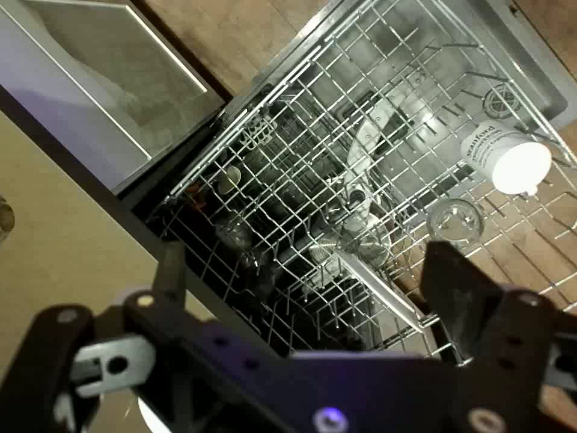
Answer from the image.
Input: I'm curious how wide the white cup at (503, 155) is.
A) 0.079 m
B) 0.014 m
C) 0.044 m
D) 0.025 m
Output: A
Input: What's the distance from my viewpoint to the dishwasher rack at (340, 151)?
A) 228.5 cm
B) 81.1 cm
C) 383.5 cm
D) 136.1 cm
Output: B
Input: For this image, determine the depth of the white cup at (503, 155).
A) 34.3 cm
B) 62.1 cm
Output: B
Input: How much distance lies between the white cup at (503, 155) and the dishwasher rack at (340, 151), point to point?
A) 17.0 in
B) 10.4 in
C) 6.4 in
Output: B
